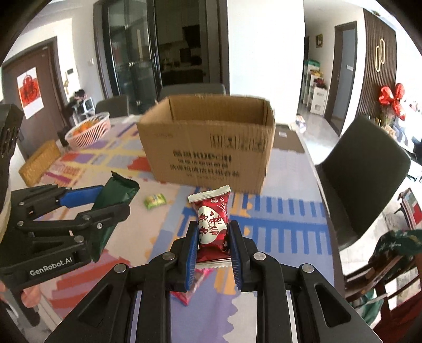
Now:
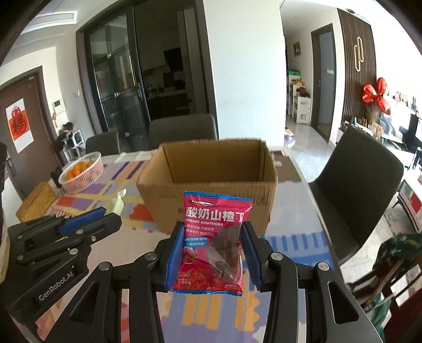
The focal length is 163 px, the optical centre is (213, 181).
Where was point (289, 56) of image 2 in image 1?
[310, 46]
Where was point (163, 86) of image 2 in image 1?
[179, 61]
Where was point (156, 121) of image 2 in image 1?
[168, 87]
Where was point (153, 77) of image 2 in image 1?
[170, 51]
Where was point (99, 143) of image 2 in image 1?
[109, 106]
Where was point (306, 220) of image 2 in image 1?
[305, 187]
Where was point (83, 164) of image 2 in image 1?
[90, 123]
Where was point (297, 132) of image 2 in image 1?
[310, 121]
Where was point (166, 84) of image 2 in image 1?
[182, 59]
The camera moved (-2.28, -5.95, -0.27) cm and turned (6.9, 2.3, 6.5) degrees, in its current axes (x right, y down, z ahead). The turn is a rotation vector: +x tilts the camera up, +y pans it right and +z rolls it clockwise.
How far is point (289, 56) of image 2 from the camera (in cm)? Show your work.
Same point in image 1: (310, 46)
Lens distortion: too large to triangulate
Depth by eye ≈ 308.3 cm
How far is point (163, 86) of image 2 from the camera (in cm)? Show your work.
Same point in image 1: (179, 61)
Lens distortion: too large to triangulate
Depth by eye ≈ 315.8 cm
